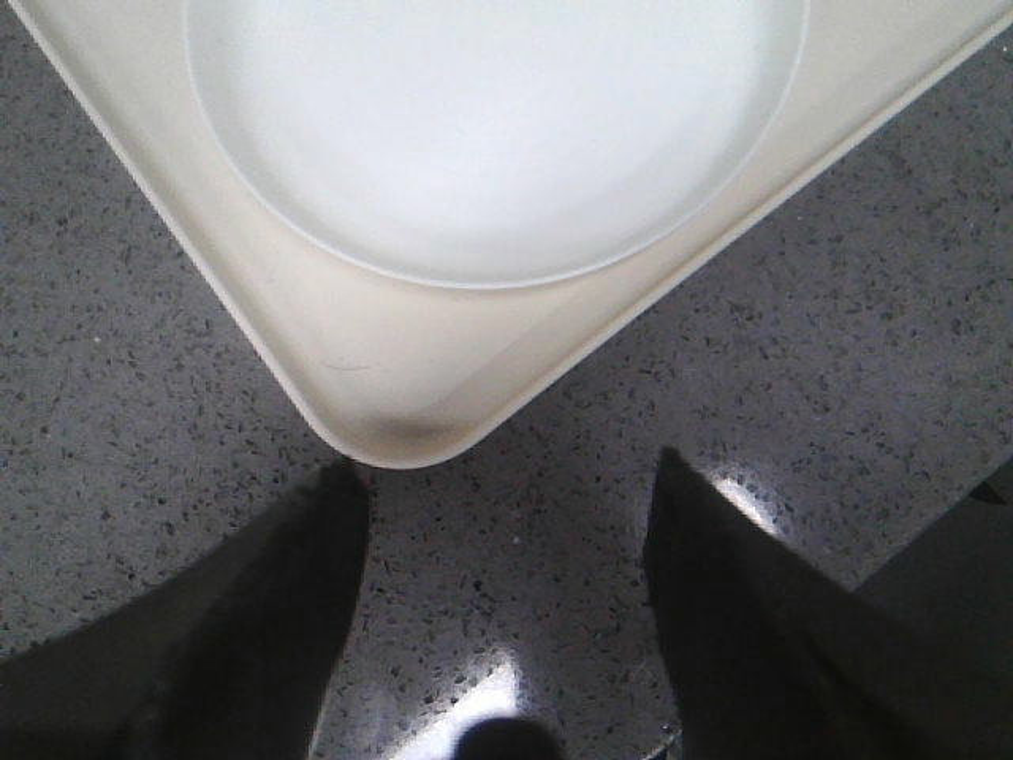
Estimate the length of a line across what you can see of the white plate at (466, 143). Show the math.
Real size ≈ 16.0 cm
Opposite edges: (220, 144), (755, 144)
Size in the image = 755 − 220 = 535 px
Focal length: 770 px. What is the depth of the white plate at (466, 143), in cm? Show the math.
Depth = focal length × real size / size in the image = 770 × 16.0 / 535 = 23.0 cm
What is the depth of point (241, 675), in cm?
8.1
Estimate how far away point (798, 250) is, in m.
0.229
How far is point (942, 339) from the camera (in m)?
0.220
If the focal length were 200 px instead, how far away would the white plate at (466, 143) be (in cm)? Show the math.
Depth = focal length × real size / size in the image = 200 × 16.0 / 535 = 6.0 cm
